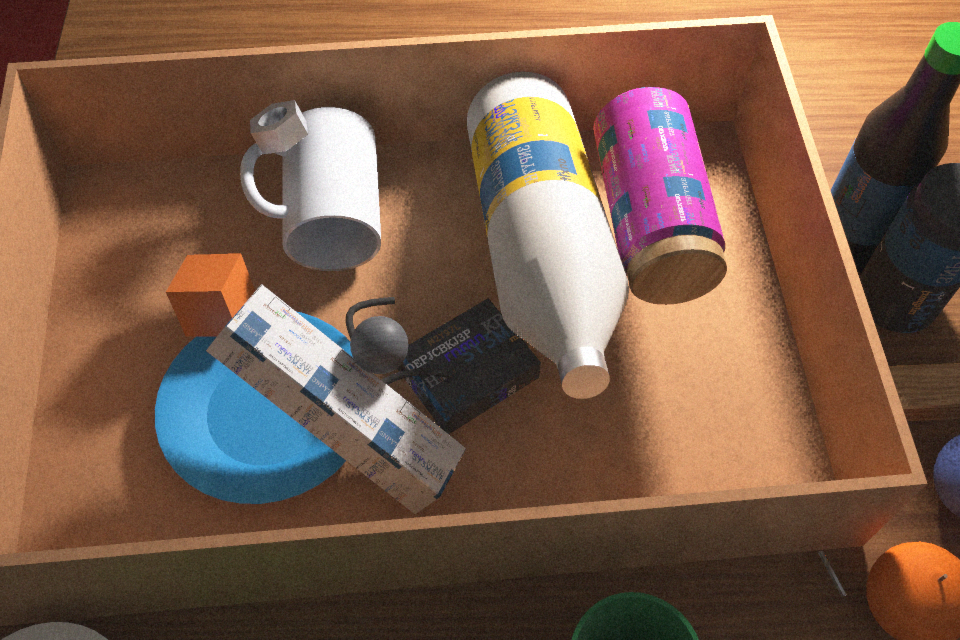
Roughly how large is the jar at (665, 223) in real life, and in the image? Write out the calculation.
Actual size ≈ 15.8 cm
Edges: (630, 91), (686, 301)
Size in pixels = √((686 - 630)² + (301 - 91)²) = 217 px
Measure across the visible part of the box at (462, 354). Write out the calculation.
Actual size ≈ 7.3 cm
Edges: (443, 324), (494, 405)
Size in pixels = √((494 - 443)² + (405 - 324)²) = 96 px
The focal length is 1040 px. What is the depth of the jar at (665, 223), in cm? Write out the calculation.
Distance = focal length · actual size / size in pixels = 1040 · 15.8 / 217 = 75.7 cm
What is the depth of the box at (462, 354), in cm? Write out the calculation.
Distance = focal length · actual size / size in pixels = 1040 · 7.3 / 96 = 79.1 cm
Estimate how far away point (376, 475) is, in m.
0.716
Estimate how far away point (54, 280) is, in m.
0.838
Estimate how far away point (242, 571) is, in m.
0.652
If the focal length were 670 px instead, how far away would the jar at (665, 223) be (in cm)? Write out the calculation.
Distance = focal length · actual size / size in pixels = 670 · 15.8 / 217 = 48.8 cm
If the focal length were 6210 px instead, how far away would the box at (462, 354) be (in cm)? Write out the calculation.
Distance = focal length · actual size / size in pixels = 6210 · 7.3 / 96 = 472.2 cm
